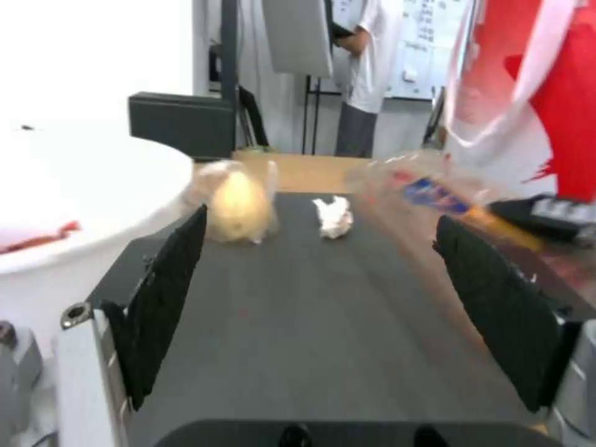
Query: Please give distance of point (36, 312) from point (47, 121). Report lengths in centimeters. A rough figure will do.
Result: I get 70 cm.
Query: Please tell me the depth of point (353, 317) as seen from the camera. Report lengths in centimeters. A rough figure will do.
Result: It's 27 cm away.
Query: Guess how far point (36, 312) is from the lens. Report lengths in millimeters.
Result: It's 130 mm away.
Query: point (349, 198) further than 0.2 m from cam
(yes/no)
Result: yes
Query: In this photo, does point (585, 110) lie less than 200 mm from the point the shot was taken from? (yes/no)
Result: no
